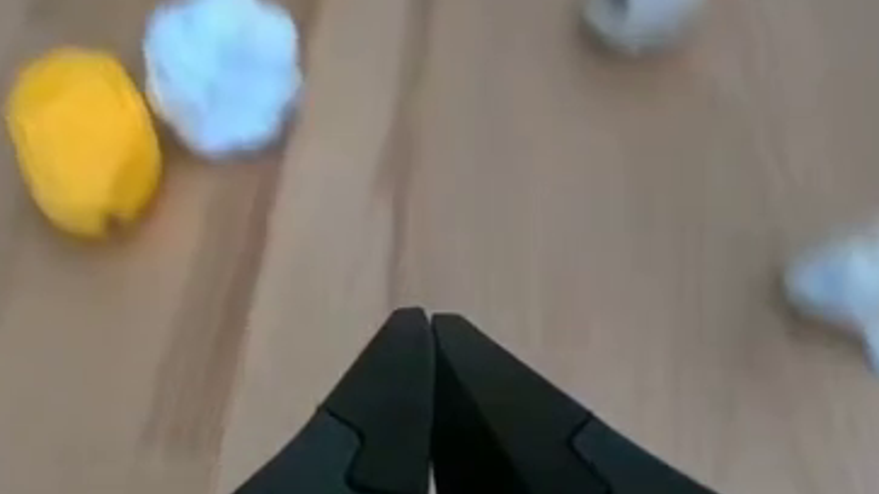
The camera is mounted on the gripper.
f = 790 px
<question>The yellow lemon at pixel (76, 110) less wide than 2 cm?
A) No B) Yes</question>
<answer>A) No</answer>
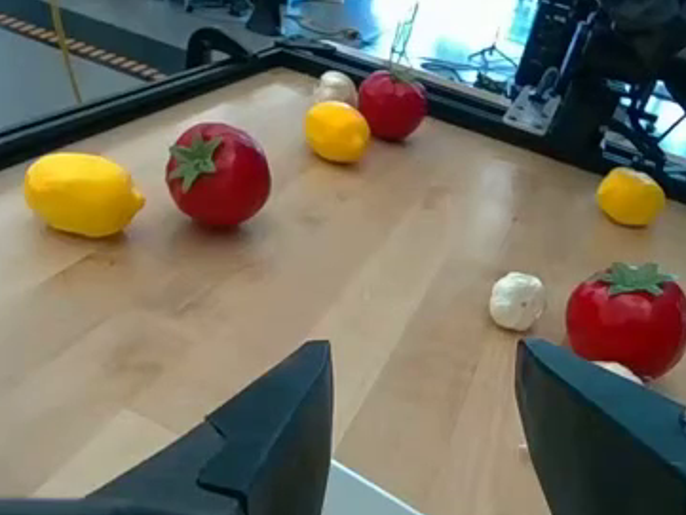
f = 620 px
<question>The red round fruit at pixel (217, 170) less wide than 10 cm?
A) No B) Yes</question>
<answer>B) Yes</answer>
